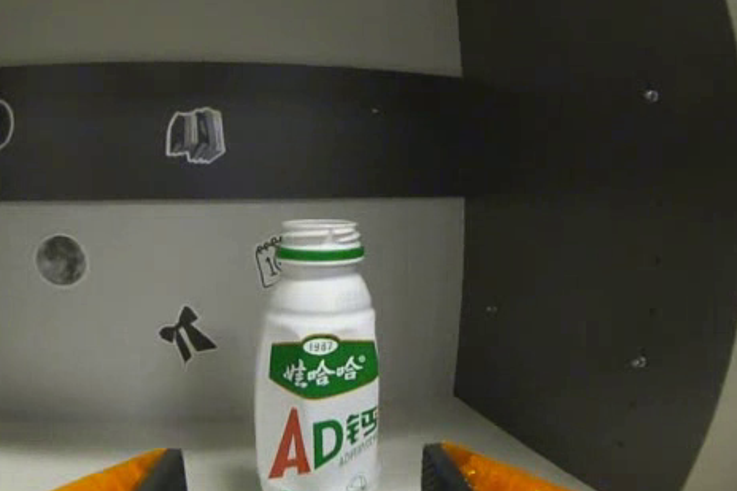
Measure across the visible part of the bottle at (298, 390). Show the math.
Actual size ≈ 5.8 cm
Edge pixels: (254, 390), (380, 390)
Apparent size = 380 - 254 = 126 px
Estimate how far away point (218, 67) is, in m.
0.389
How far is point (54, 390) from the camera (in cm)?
37.0
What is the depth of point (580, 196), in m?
0.296
